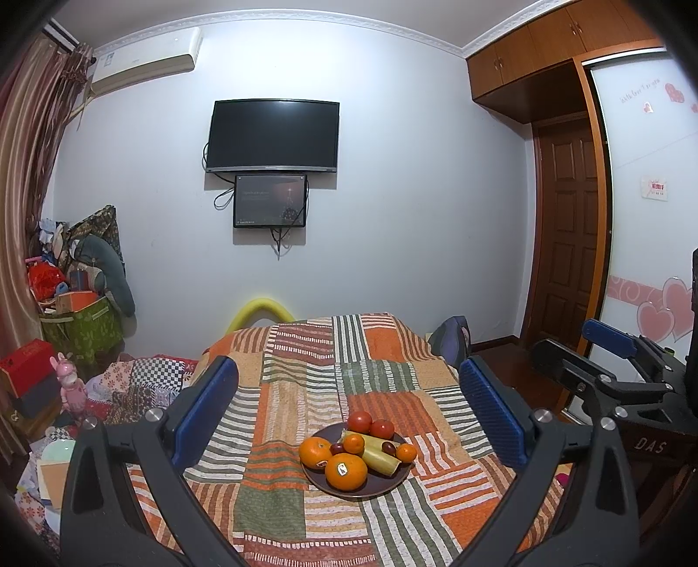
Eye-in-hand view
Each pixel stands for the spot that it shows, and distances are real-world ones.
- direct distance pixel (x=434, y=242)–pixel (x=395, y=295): 0.4 meters.
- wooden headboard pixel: Not in the image.
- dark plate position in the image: (x=384, y=490)
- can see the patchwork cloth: Yes.
